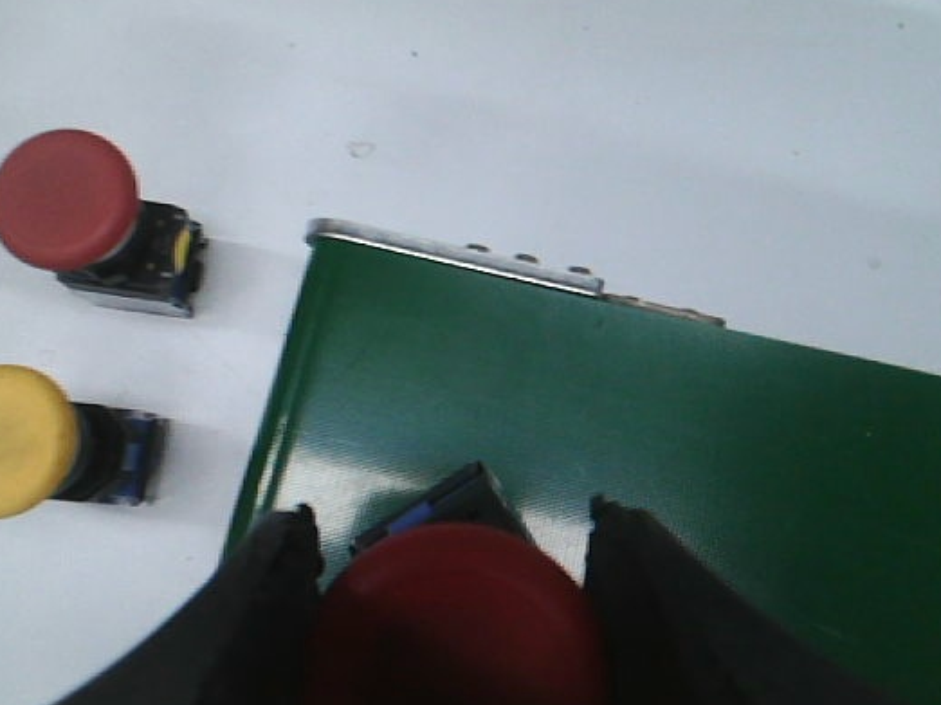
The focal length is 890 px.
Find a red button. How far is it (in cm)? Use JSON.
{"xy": [65, 199], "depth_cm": 23.1}
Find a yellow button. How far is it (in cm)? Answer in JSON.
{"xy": [2, 433], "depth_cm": 22.0}
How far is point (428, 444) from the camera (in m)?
0.225
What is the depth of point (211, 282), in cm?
30.3
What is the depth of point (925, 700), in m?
0.214
